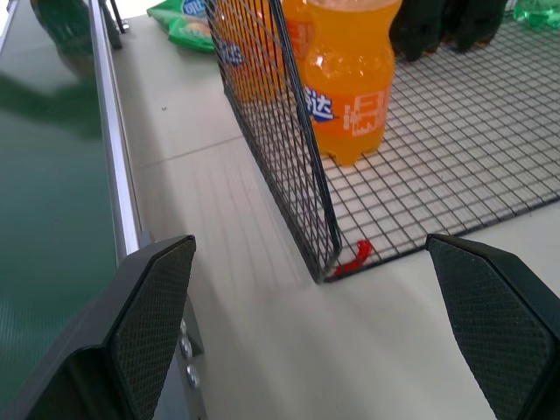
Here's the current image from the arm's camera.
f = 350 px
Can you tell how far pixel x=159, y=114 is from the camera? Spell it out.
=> Three hundred forty-seven millimetres.
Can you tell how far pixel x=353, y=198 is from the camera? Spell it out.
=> Two hundred fifty-six millimetres.
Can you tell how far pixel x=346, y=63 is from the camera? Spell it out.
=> Two hundred fifteen millimetres.
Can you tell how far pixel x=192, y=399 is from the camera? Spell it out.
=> One hundred fifteen millimetres.
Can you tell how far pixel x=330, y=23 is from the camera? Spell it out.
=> Two hundred one millimetres.
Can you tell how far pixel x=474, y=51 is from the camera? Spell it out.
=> Three hundred seventy-five millimetres.
